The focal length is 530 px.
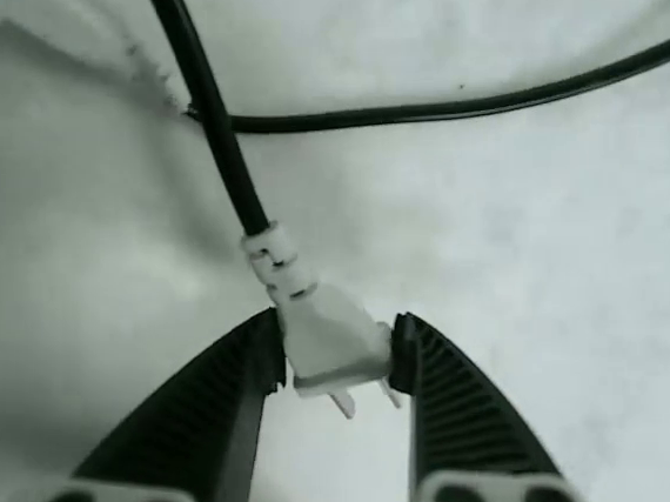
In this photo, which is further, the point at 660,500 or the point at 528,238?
the point at 660,500

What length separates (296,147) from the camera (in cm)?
12.7

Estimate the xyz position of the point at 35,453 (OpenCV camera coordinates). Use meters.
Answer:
(-0.092, 0.062, 0.162)

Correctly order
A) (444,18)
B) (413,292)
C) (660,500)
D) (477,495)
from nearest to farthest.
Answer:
1. (477,495)
2. (444,18)
3. (413,292)
4. (660,500)

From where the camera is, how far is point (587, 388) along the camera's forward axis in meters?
0.15

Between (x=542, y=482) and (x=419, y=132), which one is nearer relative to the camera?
(x=542, y=482)

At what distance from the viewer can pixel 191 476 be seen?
0.08m

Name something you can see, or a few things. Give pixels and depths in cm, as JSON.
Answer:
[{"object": "white counter", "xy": [536, 216], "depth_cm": 13.4}, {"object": "plug", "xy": [328, 337], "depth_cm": 12.1}]

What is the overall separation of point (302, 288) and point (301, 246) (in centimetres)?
2.0

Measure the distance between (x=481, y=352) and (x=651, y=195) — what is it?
5.8cm

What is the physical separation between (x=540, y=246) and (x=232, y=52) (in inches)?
3.49

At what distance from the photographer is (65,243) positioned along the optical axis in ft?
0.45

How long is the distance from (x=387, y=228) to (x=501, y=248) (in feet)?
0.10

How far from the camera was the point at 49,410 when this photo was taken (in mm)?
156

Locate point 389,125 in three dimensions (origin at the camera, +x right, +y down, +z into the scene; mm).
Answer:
(13, -30, 125)

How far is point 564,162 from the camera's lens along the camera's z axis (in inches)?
5.06

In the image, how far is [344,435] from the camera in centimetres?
15.9

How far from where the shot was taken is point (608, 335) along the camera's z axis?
0.15m
